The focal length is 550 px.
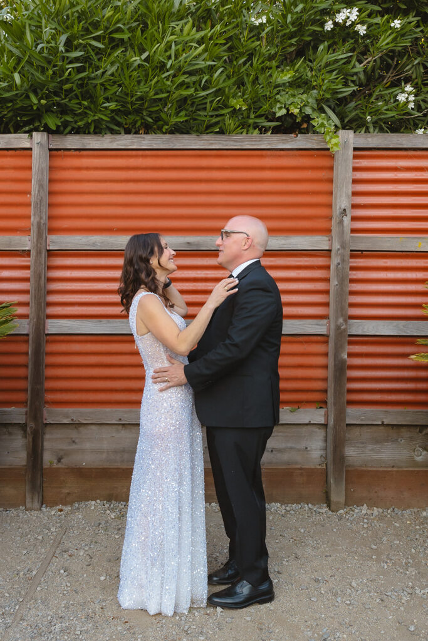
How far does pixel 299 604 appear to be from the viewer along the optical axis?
3186mm

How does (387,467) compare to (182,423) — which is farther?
(387,467)

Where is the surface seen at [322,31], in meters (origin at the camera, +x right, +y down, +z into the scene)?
(0.87, -2.31, 4.42)

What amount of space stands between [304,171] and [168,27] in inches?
58.9

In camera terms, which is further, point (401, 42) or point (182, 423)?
point (401, 42)

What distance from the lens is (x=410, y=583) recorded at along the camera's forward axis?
343cm

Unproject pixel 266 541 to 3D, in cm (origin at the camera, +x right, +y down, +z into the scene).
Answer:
(38, 159, 397)

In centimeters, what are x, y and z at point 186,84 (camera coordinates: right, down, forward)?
(-21, -183, 430)

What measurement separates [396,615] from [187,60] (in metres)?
3.95

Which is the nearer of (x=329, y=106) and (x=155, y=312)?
(x=155, y=312)

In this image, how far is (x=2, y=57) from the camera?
4211 mm

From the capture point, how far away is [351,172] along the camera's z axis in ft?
14.3

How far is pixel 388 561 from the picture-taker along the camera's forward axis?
3701mm

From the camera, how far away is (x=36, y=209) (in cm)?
434

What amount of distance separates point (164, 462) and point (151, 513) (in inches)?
11.6

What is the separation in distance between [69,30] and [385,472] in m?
4.20

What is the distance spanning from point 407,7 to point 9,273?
12.8 feet

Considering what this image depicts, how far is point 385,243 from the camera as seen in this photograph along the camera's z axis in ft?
14.5

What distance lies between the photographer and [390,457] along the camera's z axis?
451 cm

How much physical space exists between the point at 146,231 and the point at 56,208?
75cm

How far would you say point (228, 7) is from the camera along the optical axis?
4234mm
